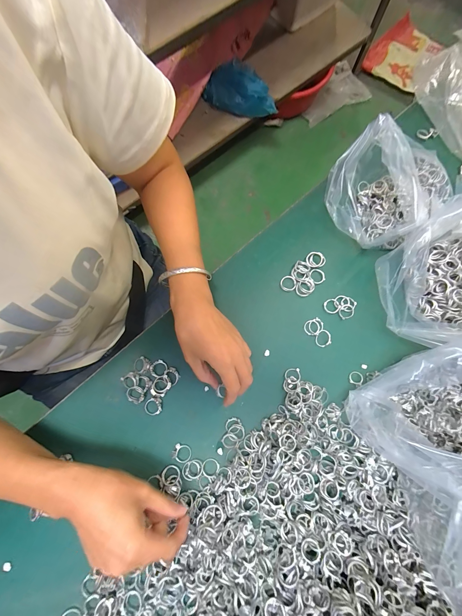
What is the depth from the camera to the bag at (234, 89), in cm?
98.9
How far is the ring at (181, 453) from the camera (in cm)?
32.8
